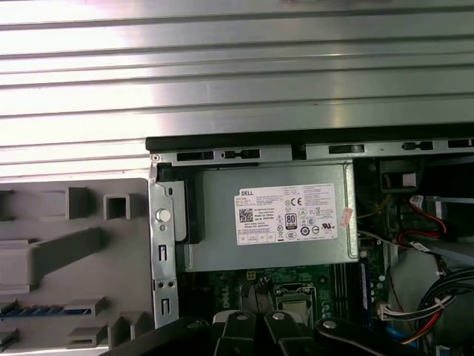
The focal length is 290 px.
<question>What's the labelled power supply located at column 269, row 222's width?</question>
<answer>0.081 metres.</answer>
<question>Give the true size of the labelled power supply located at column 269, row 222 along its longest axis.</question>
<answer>0.116 metres.</answer>
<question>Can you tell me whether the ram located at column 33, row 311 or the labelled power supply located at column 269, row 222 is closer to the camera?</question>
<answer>The labelled power supply.</answer>
